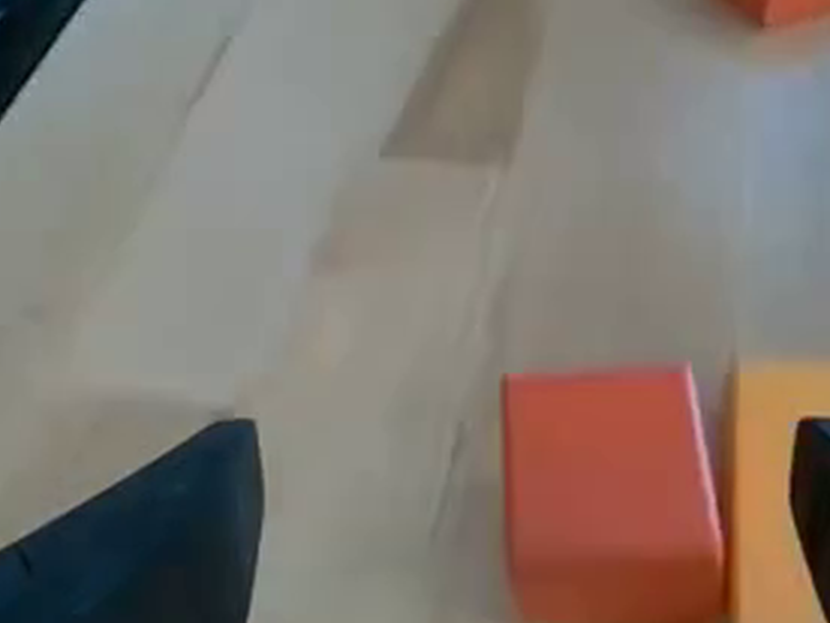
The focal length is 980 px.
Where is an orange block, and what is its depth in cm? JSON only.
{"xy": [617, 561], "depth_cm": 13.2}
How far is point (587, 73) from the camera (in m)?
0.237
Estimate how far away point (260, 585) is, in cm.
16.4
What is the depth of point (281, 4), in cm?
26.9
